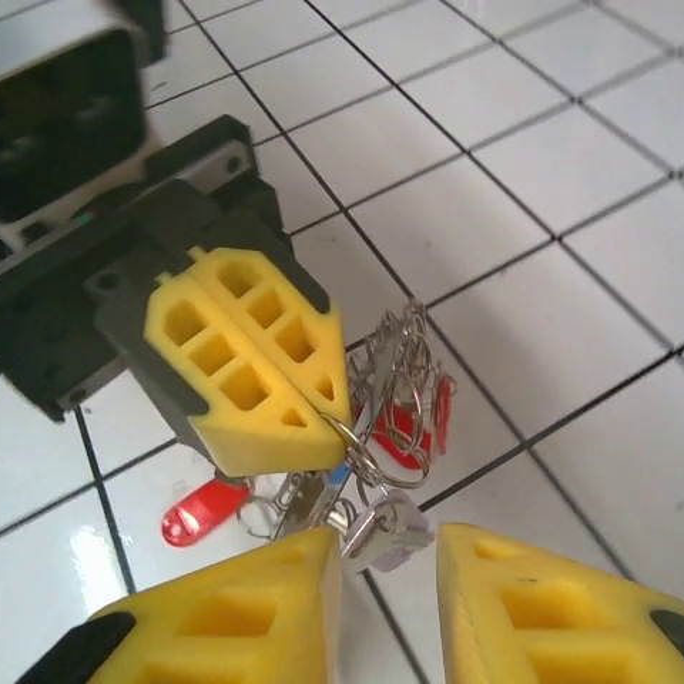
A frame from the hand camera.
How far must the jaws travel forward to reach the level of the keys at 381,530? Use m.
About 0.048 m.
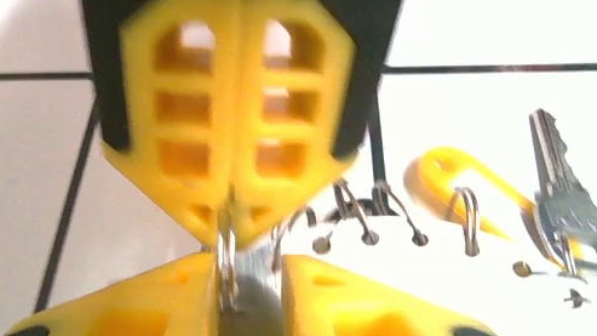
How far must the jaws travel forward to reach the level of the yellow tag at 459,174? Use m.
About 0.052 m.
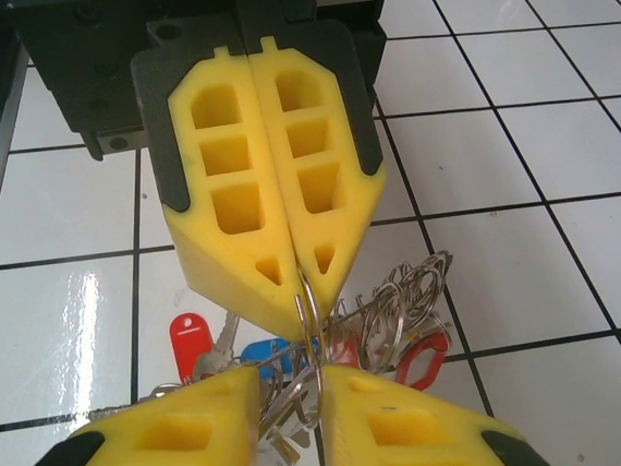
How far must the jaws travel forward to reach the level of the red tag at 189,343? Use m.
About 0.132 m.
